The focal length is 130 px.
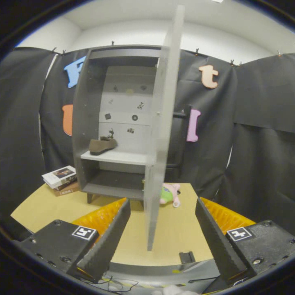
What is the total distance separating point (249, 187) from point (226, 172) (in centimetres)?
15.5

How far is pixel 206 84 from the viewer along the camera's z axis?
0.43m

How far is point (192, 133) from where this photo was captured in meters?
0.49

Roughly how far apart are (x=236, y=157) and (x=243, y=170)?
7.7 centimetres

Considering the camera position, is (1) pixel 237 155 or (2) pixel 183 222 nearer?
(2) pixel 183 222

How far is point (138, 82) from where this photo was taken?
0.33 m

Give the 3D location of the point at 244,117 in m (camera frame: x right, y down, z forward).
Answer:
(0.383, -0.144, 0.408)

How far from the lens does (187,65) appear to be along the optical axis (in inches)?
16.52

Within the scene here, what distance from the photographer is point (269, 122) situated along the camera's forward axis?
29.2cm

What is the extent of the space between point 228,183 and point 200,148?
23.5cm

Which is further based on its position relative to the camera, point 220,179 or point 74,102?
point 220,179

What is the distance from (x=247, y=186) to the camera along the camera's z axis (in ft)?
1.26

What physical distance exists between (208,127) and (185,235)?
1.475 feet

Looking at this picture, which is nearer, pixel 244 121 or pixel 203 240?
pixel 203 240

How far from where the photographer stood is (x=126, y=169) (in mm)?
415

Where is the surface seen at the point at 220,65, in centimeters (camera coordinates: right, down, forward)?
(29.8, -41.5, 39.7)

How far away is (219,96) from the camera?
0.45 metres
